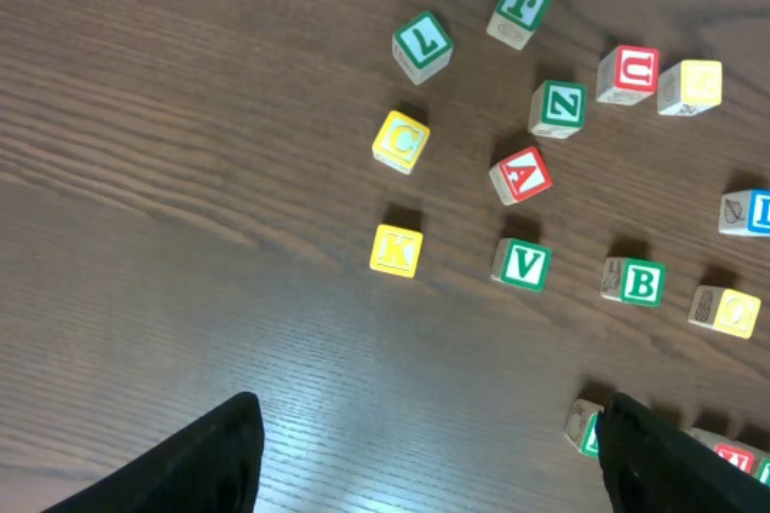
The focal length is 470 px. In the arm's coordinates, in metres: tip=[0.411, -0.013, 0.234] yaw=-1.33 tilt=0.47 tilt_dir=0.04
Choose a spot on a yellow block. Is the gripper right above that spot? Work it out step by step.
Yellow block: pixel (739, 307)
Going straight down, the gripper lands at: (391, 306)
Offset right in the picture ≈ 0.243 m
Offset up in the picture ≈ 0.002 m
Picture right, in the arm's axes = (cos(yaw), sin(yaw)) = (cos(-1.33), sin(-1.33)) = (0.238, -0.971)
Picture up, in the arm's axes = (-sin(yaw), cos(yaw)) = (0.971, 0.238)
Move = offset right * picture right + offset up * picture up = 0.243 * (0.238, -0.971) + 0.002 * (0.971, 0.238) = (0.060, -0.235) m
New position = tip + move = (0.411, -0.013) + (0.060, -0.235) = (0.471, -0.248) m
Length of the move = sqrt(0.060^2 + (-0.235)^2) = 0.243 m
Lined up (within 0.02 m)? 0.243 >= 0.02, so no
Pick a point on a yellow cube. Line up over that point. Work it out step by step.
Yellow cube: pixel (402, 136)
Going straight down, the gripper lands at: (391, 306)
Offset right in the picture ≈ 0.005 m
Offset up in the picture ≈ 0.114 m
Picture right, in the arm's axes = (cos(yaw), sin(yaw)) = (cos(-1.33), sin(-1.33)) = (0.238, -0.971)
Picture up, in the arm's axes = (-sin(yaw), cos(yaw)) = (0.971, 0.238)
Move = offset right * picture right + offset up * picture up = 0.005 * (0.238, -0.971) + 0.114 * (0.971, 0.238) = (0.112, 0.022) m
New position = tip + move = (0.411, -0.013) + (0.112, 0.022) = (0.523, 0.009) m
Length of the move = sqrt(0.112^2 + 0.022^2) = 0.114 m
Lined up before moving (within 0.02 m)? 0.114 >= 0.02, so no
